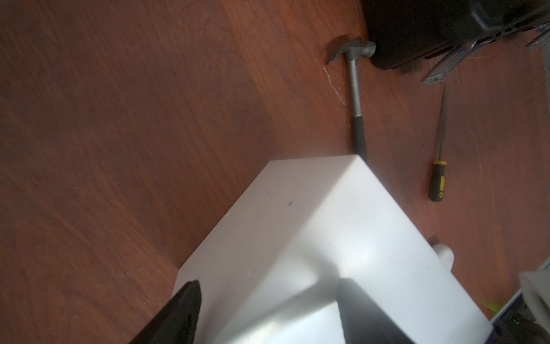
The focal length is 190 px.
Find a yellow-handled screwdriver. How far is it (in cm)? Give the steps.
Pixel: (436, 192)
Edges: (435, 201), (446, 109)
Size in pixels = √((446 − 435)² + (201 − 109)²) = 93 px
True size ≈ 14.6 cm
Distance = focal length × true size / size in pixels = 190 × 14.6 / 93 = 29.8 cm
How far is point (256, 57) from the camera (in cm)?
22.2
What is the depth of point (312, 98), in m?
0.246
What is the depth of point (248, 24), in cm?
21.7
